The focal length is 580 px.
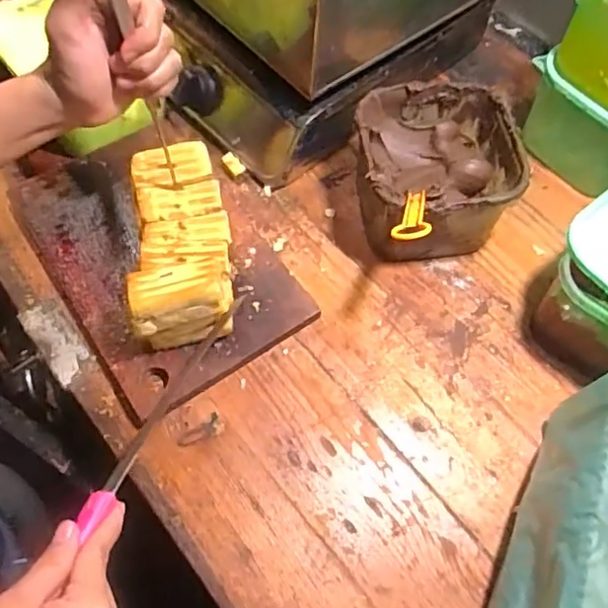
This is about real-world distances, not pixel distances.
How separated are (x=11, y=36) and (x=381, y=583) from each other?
0.668 meters

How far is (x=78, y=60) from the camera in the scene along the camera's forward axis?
1.236ft

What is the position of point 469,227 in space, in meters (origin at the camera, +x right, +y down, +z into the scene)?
(0.156, -0.072, 0.547)

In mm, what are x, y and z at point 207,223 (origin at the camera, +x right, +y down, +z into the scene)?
(-89, -75, 538)

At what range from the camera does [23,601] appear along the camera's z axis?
304 mm

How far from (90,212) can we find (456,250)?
38.0 cm

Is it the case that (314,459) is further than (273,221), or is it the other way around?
(273,221)

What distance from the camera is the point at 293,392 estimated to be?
52.7 cm

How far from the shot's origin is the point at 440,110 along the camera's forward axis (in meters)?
0.598

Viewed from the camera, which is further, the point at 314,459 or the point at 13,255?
the point at 13,255

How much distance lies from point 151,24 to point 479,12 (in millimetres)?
445

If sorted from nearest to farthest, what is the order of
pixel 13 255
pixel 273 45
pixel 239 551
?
1. pixel 239 551
2. pixel 13 255
3. pixel 273 45

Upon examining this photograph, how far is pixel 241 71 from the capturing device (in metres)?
0.630

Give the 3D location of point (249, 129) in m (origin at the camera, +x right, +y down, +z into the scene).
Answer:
(-0.068, -0.215, 0.715)

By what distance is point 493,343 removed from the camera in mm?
556

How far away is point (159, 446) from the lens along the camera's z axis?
0.500 meters

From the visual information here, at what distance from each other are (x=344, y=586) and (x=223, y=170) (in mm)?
440

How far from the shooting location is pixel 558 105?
59.7cm

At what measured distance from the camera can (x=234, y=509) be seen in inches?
18.79

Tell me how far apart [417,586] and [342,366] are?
0.627 ft

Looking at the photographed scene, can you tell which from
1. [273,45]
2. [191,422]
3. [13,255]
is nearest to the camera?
[191,422]

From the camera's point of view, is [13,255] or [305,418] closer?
[305,418]

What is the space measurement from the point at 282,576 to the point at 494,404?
0.777ft
